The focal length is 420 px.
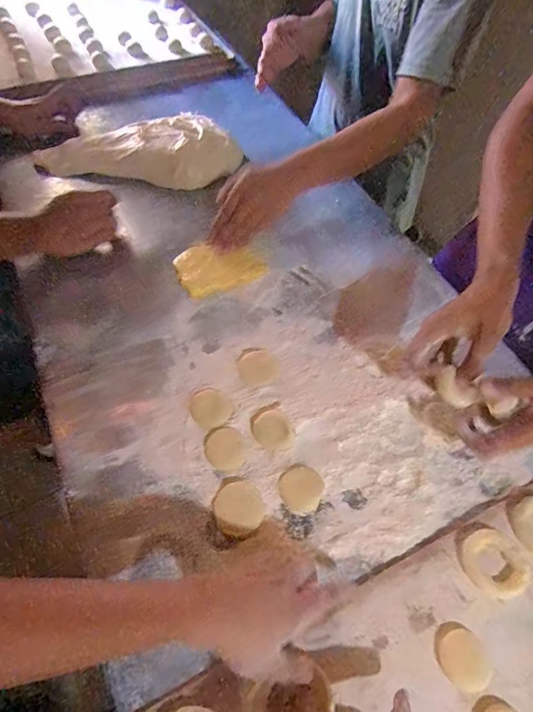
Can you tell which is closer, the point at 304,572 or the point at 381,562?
the point at 304,572

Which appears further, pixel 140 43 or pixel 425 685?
pixel 140 43

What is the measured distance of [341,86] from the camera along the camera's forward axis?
93.8 cm

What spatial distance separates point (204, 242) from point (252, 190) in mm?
118

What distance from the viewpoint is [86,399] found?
55.6cm

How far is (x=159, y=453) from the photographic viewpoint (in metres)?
0.521

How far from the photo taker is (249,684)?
393 millimetres

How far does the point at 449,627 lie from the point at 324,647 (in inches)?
5.20

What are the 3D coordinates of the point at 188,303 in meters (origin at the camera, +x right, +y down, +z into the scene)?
(-0.122, -0.082, 0.656)

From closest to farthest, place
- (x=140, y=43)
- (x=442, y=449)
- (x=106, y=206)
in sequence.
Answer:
(x=442, y=449), (x=106, y=206), (x=140, y=43)

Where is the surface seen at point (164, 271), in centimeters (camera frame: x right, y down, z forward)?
(-16.9, -13.9, 69.9)

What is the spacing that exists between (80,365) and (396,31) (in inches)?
31.90

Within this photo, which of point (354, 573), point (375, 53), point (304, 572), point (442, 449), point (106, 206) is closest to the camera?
point (304, 572)

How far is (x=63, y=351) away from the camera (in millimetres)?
600

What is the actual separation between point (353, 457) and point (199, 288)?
13.62 inches

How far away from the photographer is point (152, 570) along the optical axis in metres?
0.449

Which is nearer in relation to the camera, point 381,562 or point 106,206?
point 381,562

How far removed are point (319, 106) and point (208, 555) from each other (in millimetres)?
1022

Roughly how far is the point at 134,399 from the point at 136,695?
31.3 cm

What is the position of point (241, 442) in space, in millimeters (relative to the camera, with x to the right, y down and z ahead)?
(-31, 108, 530)

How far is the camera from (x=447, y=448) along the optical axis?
0.554m

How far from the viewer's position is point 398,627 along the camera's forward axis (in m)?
0.434

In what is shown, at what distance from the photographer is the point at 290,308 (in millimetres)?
667
